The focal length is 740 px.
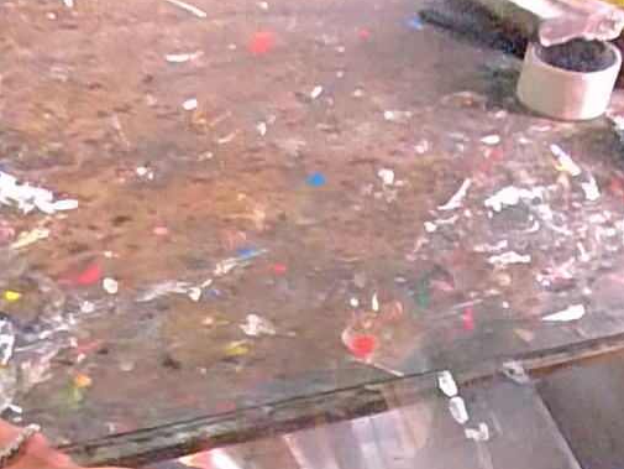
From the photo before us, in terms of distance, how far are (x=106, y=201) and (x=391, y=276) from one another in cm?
22.4

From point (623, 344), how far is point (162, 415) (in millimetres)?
313

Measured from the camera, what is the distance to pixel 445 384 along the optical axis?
0.46 m

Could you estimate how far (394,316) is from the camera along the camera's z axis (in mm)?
504

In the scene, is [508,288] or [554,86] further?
[554,86]

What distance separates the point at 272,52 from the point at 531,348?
397mm

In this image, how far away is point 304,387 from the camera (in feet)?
1.51

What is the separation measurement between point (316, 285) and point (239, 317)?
60 millimetres

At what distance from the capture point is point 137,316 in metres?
0.49

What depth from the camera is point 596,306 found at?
1.707 feet

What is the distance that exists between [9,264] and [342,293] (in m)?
0.23

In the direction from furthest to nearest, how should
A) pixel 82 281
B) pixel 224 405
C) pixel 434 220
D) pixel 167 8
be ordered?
1. pixel 167 8
2. pixel 434 220
3. pixel 82 281
4. pixel 224 405

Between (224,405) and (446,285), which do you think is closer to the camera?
(224,405)

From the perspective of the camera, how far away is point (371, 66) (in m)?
0.75

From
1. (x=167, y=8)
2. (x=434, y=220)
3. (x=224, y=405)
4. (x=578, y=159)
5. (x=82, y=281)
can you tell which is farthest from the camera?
(x=167, y=8)

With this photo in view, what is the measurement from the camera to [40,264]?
521 mm

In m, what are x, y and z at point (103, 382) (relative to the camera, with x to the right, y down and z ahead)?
(-0.128, 0.091, 0.456)

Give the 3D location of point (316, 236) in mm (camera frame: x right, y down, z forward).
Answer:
(4, 2, 556)

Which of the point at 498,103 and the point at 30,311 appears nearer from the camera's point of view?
the point at 30,311

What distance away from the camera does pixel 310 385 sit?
461mm

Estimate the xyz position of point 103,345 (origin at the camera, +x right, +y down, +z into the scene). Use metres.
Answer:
(-0.133, 0.071, 0.472)

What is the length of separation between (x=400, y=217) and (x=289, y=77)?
21.0 centimetres

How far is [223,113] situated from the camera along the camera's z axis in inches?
25.92
